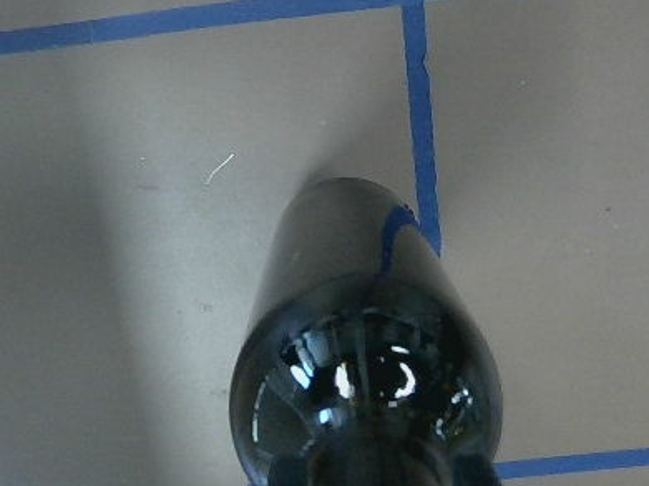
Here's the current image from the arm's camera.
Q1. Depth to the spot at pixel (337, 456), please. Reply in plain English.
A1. Depth: 15.8 centimeters.

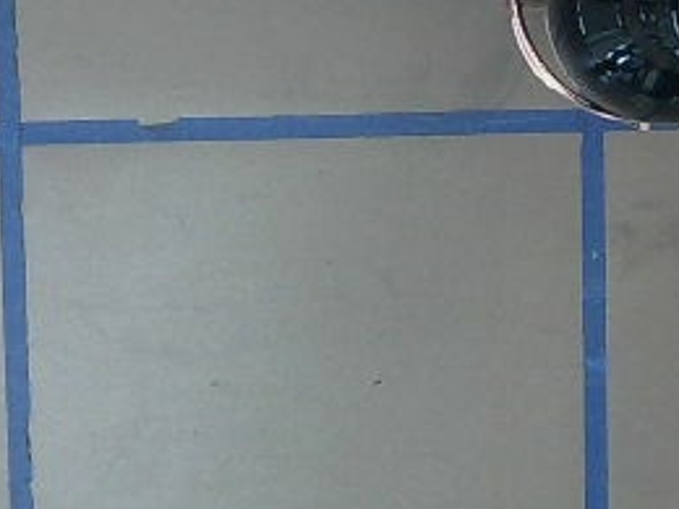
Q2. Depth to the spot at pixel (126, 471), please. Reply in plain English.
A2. Depth: 54.8 centimeters.

